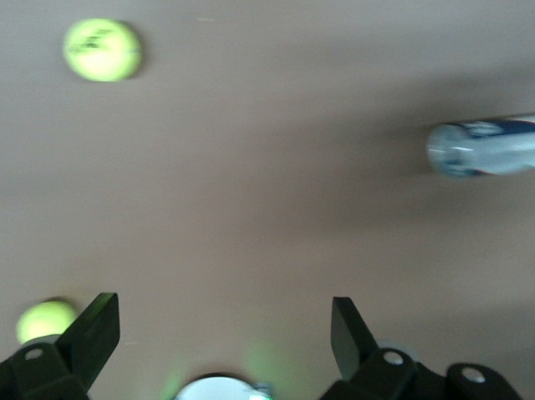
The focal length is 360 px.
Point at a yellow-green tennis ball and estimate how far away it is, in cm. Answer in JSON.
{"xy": [101, 48], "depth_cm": 38.4}
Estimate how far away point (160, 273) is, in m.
0.568
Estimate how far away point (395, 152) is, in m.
0.523
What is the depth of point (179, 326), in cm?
61.1
